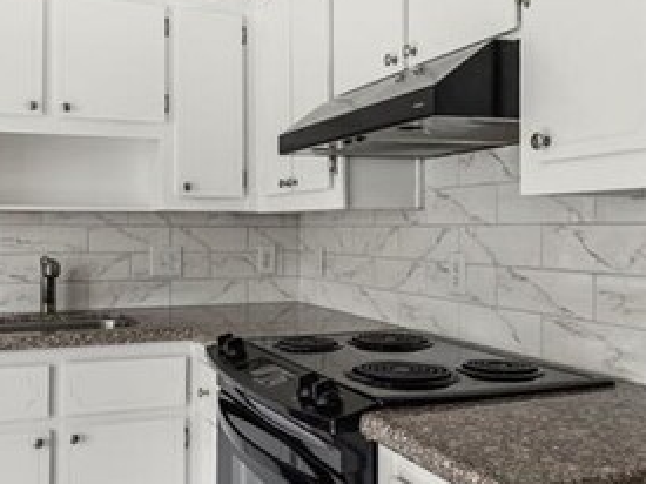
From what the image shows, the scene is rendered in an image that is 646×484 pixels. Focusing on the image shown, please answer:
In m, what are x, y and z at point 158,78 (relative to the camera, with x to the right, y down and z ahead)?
(-0.63, -0.62, 2.68)

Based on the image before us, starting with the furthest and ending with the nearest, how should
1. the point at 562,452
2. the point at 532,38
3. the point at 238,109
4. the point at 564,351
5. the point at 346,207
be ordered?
the point at 238,109 > the point at 346,207 > the point at 564,351 > the point at 532,38 > the point at 562,452

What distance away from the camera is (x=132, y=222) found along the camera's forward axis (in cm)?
294

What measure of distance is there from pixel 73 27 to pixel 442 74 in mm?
1591

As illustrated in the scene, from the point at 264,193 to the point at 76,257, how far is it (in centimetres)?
80

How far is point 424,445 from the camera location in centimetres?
124

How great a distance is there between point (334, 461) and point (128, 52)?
1.79 m

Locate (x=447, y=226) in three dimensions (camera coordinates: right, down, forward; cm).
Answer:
(38, -5, 230)

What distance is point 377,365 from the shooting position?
180cm

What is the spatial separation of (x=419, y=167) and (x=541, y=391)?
1.03 metres

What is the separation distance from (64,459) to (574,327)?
61.5 inches

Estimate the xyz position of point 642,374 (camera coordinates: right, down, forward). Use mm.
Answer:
(709, 295, 1678)

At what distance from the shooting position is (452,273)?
2.28 metres

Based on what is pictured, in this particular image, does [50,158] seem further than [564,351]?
Yes

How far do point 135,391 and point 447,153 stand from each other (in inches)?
49.4

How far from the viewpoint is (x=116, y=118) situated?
2624mm

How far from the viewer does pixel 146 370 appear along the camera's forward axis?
235 cm

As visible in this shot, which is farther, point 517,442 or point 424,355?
point 424,355

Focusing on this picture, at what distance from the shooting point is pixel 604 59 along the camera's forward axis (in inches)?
51.9

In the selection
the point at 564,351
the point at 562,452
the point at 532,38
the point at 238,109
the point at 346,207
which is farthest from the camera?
the point at 238,109

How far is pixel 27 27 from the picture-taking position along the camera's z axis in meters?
2.46

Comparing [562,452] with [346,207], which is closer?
[562,452]

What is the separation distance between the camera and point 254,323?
8.61ft
